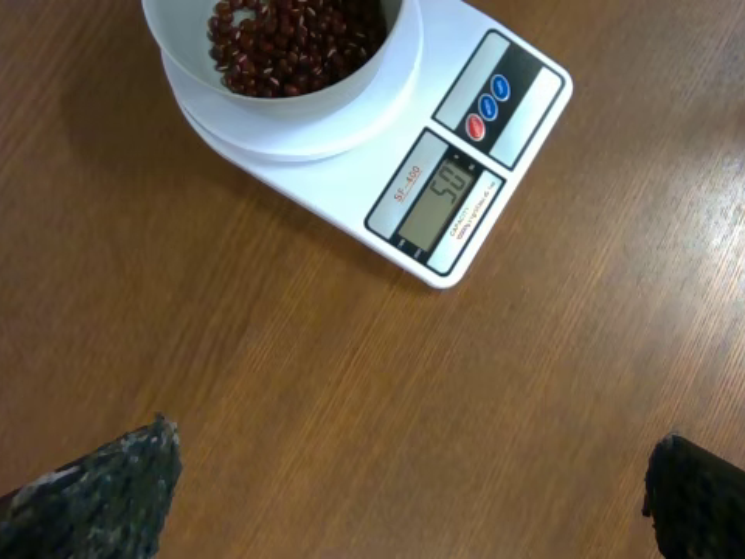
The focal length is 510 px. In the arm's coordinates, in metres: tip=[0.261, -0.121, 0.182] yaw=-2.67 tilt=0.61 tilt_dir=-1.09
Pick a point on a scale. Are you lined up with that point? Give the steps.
Scale: pixel (405, 165)
Going straight down, the gripper lands at: (419, 391)
Offset right in the image ≈ -0.009 m
Offset up in the image ≈ 0.126 m
Image right, in the arm's axes = (cos(yaw), sin(yaw)) = (cos(-2.67), sin(-2.67)) = (-0.891, -0.454)
Image up, in the arm's axes = (-sin(yaw), cos(yaw)) = (0.454, -0.891)
Move = offset right · image right + offset up · image up = -0.009 · (-0.891, -0.454) + 0.126 · (0.454, -0.891) = (0.065, -0.108) m
New position = tip + move = (0.261, -0.121) + (0.065, -0.108) = (0.326, -0.229) m
Length of the move = √(0.065² + (-0.108)²) = 0.126 m
Lined up (within 0.02 m)? 0.126 ≥ 0.02, so no
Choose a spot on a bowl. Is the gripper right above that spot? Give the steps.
Bowl: pixel (180, 28)
Going straight down, the gripper lands at: (419, 391)
Offset right in the image ≈ -0.118 m
Offset up in the image ≈ 0.176 m
Image right, in the arm's axes = (cos(yaw), sin(yaw)) = (cos(-2.67), sin(-2.67)) = (-0.891, -0.454)
Image up, in the arm's axes = (-sin(yaw), cos(yaw)) = (0.454, -0.891)
Move = offset right · image right + offset up · image up = -0.118 · (-0.891, -0.454) + 0.176 · (0.454, -0.891) = (0.185, -0.103) m
New position = tip + move = (0.261, -0.121) + (0.185, -0.103) = (0.446, -0.224) m
Length of the move = √(0.185² + (-0.103)²) = 0.212 m
Lined up (within 0.02 m)? 0.212 ≥ 0.02, so no
